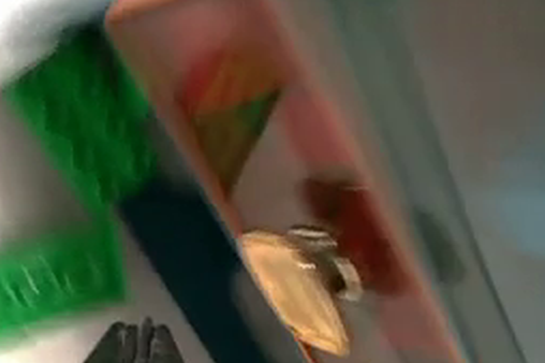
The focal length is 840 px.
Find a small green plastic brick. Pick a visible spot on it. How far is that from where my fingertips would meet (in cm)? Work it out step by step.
Where the fingertips would meet: pixel (138, 345), depth ~ 14.9 cm
Small green plastic brick: pixel (5, 293), depth ~ 28.3 cm
Forward = object depth - fingertip depth = 28.3 - 14.9 = 13.4 cm
Right of the fingertips ~ -5.1 cm
Down from the fingertips ~ -0.2 cm
Distance = sqrt(forward**2 + right**2 + down**2) = sqrt(13.4**2 + (-5.1)**2 + (-0.2)**2) = 14.3 cm
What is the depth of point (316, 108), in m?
0.176
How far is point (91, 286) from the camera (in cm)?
29.7
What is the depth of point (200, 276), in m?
0.338
